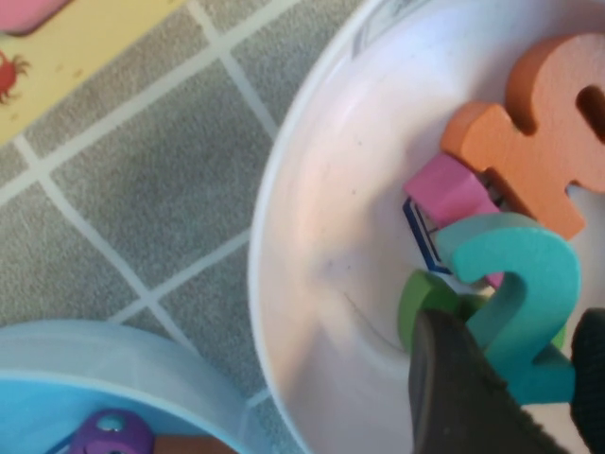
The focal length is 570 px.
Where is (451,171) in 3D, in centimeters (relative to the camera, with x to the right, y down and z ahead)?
(3.2, -1.3, 12.6)

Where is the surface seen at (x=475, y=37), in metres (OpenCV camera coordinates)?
(0.037, -0.043, 0.126)

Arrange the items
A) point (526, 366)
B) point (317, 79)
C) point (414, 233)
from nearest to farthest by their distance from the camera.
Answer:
point (317, 79) < point (526, 366) < point (414, 233)

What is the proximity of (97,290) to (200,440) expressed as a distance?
0.153 feet

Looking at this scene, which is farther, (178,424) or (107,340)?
(178,424)

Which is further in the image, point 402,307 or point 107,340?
point 402,307

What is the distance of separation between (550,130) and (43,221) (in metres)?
0.12

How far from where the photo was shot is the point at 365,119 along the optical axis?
0.430 feet

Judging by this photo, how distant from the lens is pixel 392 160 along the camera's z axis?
13.5 centimetres

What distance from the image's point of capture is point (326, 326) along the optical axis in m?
0.14

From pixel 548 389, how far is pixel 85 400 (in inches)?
4.32

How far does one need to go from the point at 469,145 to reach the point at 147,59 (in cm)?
7.4

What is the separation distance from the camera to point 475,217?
118mm

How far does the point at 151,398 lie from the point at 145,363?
0.02 metres

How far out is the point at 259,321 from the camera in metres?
0.10

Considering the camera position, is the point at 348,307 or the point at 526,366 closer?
the point at 526,366

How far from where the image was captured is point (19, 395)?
0.15m

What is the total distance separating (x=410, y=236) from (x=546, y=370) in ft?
0.14

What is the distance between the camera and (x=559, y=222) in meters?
0.13

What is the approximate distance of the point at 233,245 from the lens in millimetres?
142

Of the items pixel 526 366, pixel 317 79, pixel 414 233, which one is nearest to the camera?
pixel 317 79

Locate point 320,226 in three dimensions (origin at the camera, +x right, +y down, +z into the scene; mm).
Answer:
(4, -1, 135)

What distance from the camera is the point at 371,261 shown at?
142 mm
